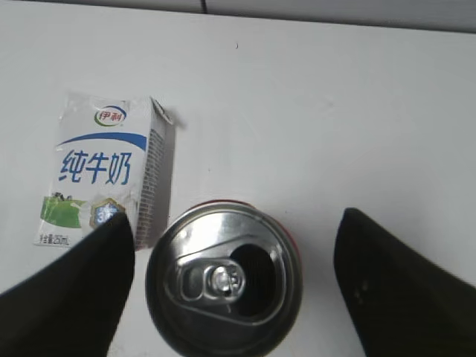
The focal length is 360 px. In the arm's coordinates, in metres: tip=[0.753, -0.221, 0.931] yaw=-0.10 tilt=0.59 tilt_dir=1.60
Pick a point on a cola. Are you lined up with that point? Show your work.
Cola: pixel (224, 282)
Going straight down, the gripper lands at: (236, 240)
Offset right in the picture ≈ -0.005 m
Offset up in the picture ≈ -0.014 m
Picture right, in the arm's axes = (cos(yaw), sin(yaw)) = (cos(-0.10), sin(-0.10)) = (0.995, -0.100)
Picture up, in the arm's axes = (-sin(yaw), cos(yaw)) = (0.100, 0.995)
Move = offset right · picture right + offset up · picture up = -0.005 · (0.995, -0.100) + (-0.014) · (0.100, 0.995) = (-0.006, -0.013) m
New position = tip + move = (0.753, -0.221) + (-0.006, -0.013) = (0.747, -0.234) m
Distance to move = √((-0.006)² + (-0.013)²) = 0.014 m
Lined up (within 0.02 m)? 0.014 < 0.02, so yes
